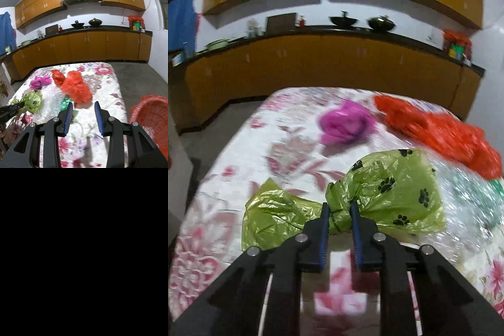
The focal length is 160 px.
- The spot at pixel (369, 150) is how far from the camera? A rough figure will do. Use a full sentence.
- In this image, the depth of the spot at pixel (369, 150) is roughly 226 millimeters.
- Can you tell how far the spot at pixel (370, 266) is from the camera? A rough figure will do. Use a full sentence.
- The depth of the spot at pixel (370, 266) is 62 millimeters.
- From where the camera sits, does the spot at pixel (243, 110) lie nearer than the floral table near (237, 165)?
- no
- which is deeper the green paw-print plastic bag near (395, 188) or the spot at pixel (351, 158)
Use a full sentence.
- Of the green paw-print plastic bag near (395, 188) and the spot at pixel (351, 158), the more distant from the viewpoint is the spot at pixel (351, 158).
